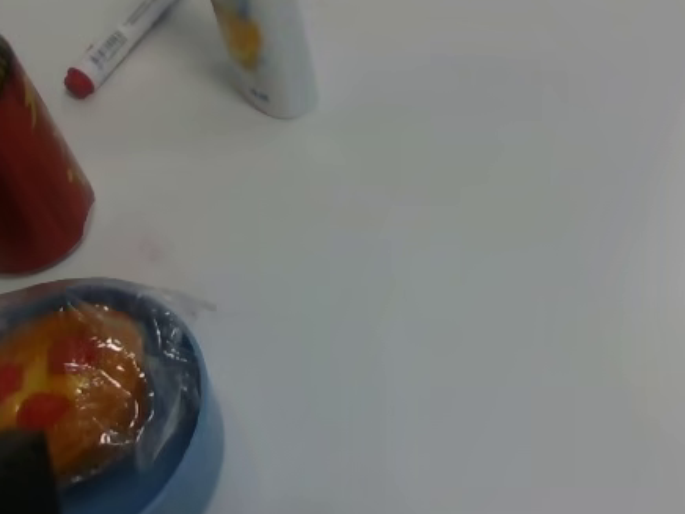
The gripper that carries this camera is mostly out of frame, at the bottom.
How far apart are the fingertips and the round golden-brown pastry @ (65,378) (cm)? 20.7 centimeters
